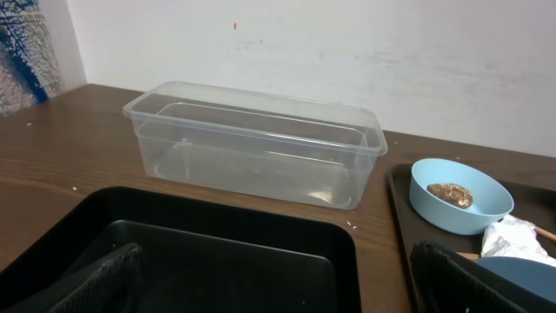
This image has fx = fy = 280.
Along the approach axis only, how far from the fingertips to the large blue bowl @ x=467, y=221? 185 mm.
Do the fingers need to come up or go down in the wrist cam's view to aim at the shallow black rectangular tray @ x=240, y=260? Down, in the image.
Tell me the sideways distance I'd have to cover to line up with the shallow black rectangular tray @ x=240, y=260. 40 mm to the left, approximately.
What is the depth gap between the gripper fingertips and the shallow black rectangular tray @ x=240, y=260, along the approach direction only? 138 mm forward.
Is the large blue bowl @ x=467, y=221 found on the right side of the jaws from the camera's view? Yep.
